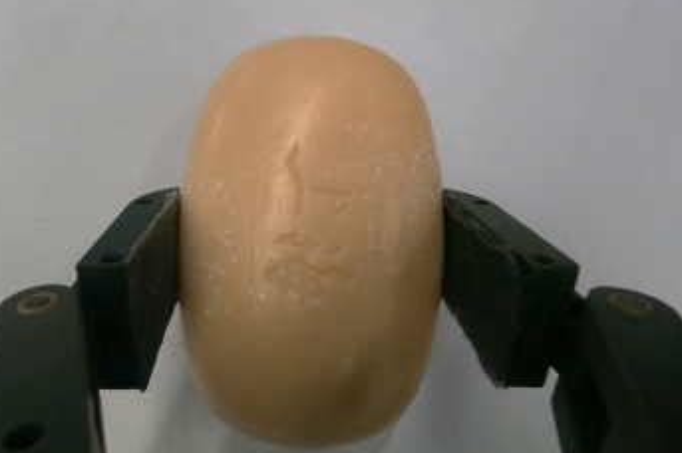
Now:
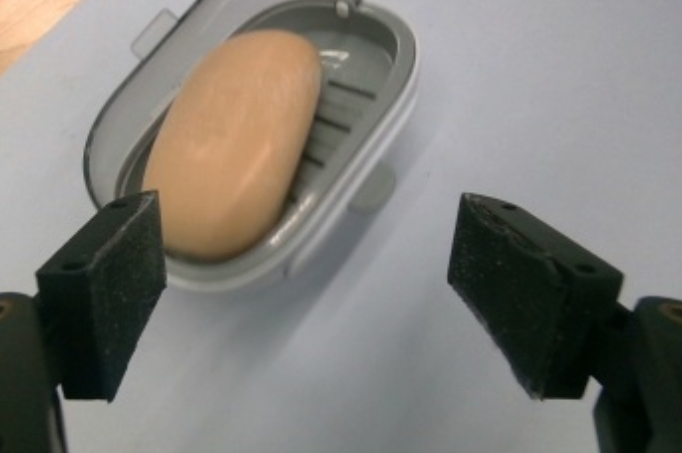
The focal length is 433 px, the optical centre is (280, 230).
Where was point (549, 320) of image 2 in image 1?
on the gripper
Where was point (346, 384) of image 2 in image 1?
out of view
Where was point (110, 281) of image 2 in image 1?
on the gripper
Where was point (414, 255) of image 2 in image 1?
out of view
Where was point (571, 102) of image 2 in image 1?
out of view
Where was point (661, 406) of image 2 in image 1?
on the gripper
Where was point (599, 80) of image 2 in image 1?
out of view
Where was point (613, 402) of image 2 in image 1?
on the gripper
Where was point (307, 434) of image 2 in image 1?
out of view
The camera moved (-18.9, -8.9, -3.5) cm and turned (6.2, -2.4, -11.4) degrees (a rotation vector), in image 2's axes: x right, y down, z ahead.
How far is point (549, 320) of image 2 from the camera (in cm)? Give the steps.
Match in image 1: it moves with the camera, so can't triangulate
Depth ≈ 7.6 cm
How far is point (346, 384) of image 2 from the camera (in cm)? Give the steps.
Match in image 1: out of view, so can't triangulate
Depth ≈ 17.8 cm
